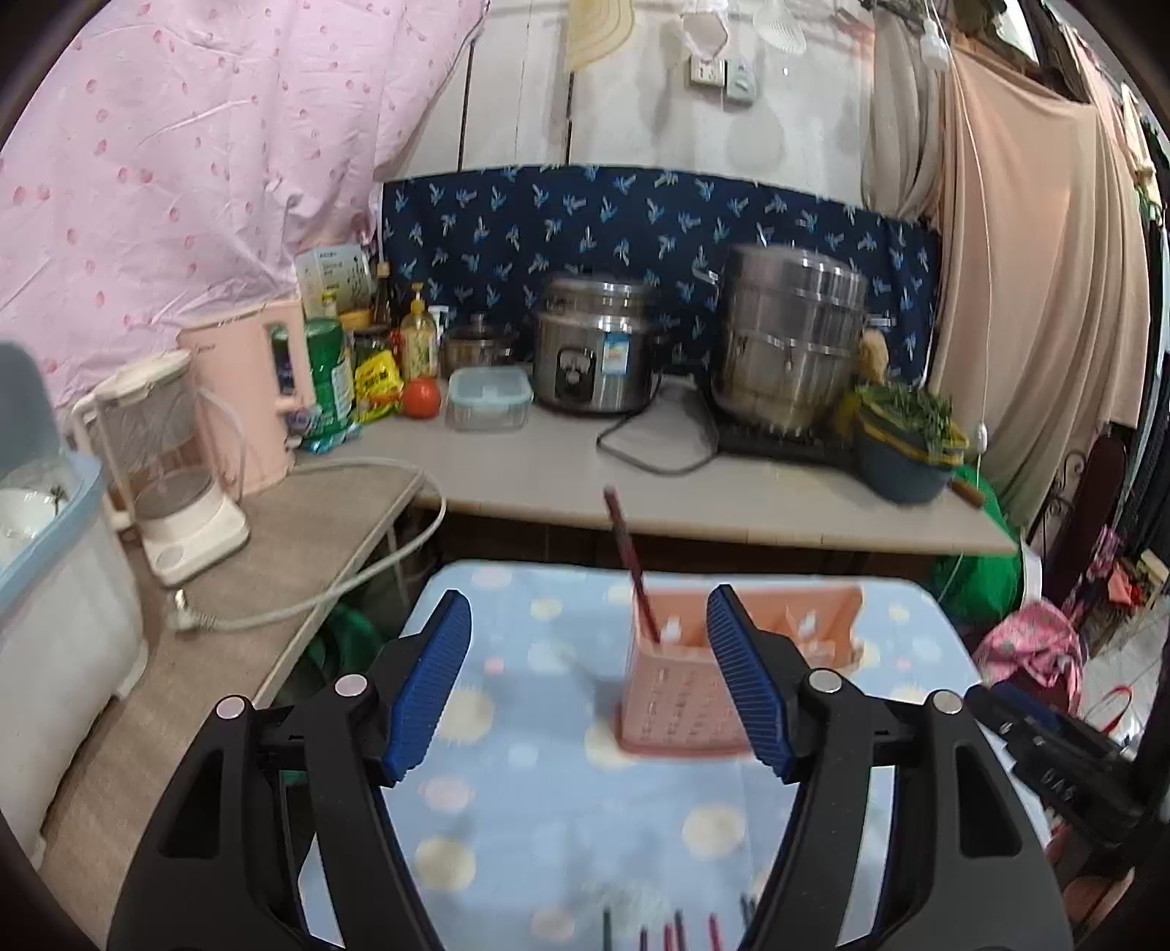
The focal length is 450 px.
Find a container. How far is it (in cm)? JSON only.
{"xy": [485, 397], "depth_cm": 74.8}
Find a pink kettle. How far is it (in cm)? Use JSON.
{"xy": [233, 361], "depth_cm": 42.1}
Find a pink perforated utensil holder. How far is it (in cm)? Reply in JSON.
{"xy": [676, 708], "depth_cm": 29.1}
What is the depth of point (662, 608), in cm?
31.6
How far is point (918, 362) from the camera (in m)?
0.866
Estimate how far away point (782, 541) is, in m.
0.577
